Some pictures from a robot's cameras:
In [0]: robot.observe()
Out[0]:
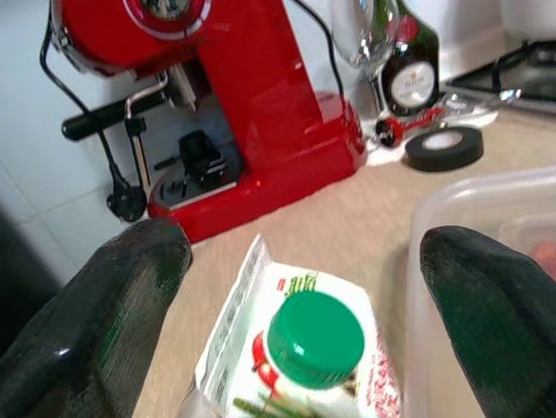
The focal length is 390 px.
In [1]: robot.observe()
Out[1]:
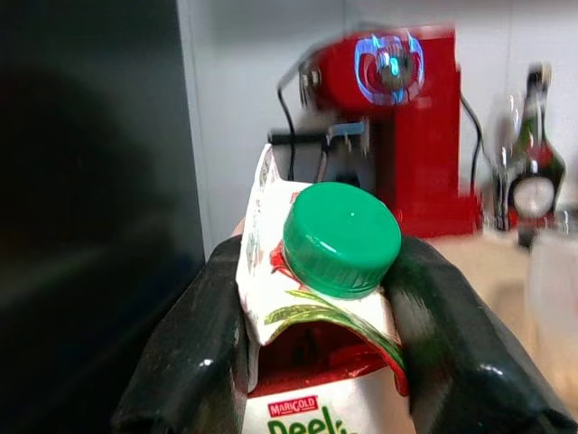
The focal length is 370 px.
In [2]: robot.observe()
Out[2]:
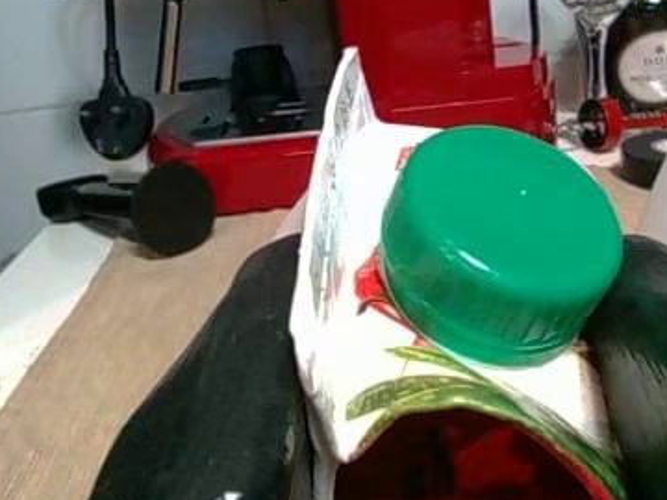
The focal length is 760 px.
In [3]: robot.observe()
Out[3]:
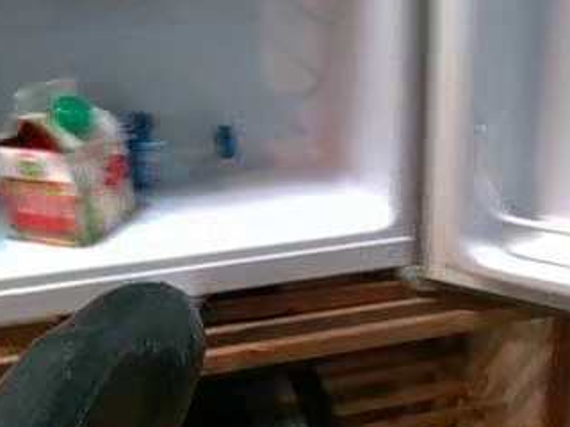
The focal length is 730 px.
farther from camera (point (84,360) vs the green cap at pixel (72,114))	the green cap at pixel (72,114)
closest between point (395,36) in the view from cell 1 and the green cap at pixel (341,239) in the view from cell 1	the green cap at pixel (341,239) in the view from cell 1
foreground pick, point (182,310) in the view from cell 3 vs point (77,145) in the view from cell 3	point (182,310) in the view from cell 3
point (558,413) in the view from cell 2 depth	7.7 cm
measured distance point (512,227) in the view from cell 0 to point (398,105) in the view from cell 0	32.2 cm
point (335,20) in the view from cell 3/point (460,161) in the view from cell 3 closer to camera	point (460,161) in the view from cell 3
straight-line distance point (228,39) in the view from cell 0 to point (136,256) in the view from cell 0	32.9 cm
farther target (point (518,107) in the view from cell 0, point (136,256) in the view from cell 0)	point (518,107) in the view from cell 0
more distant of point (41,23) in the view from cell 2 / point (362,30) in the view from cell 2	point (41,23) in the view from cell 2
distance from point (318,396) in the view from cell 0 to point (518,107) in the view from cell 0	42.8 cm
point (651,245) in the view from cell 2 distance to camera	8.8 cm
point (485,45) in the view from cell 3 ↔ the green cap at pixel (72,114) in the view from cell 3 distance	29.6 cm
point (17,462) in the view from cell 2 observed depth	25.2 cm
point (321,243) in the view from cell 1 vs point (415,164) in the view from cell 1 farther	point (415,164) in the view from cell 1
